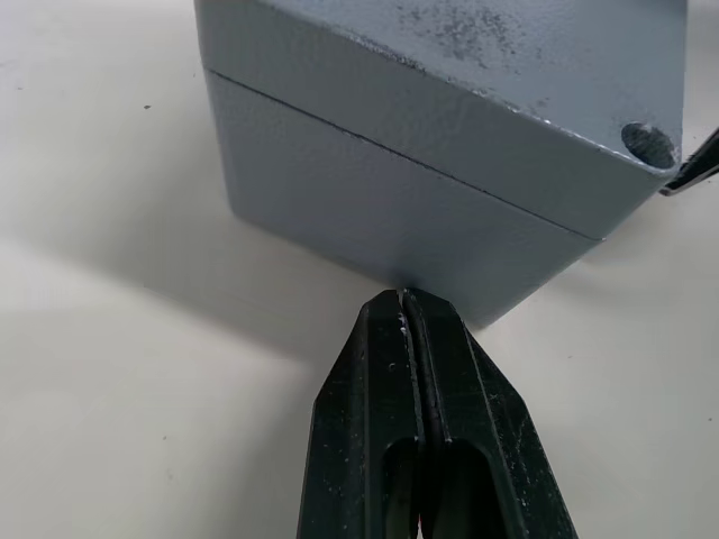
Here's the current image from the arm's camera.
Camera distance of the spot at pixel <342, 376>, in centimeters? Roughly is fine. 7 cm
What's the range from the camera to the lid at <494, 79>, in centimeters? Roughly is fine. 6 cm
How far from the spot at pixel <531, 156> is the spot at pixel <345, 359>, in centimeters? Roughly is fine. 4 cm
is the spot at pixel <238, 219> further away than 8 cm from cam yes
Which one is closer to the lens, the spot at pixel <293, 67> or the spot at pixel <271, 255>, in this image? the spot at pixel <293, 67>
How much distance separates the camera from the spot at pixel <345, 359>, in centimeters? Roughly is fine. 7 cm
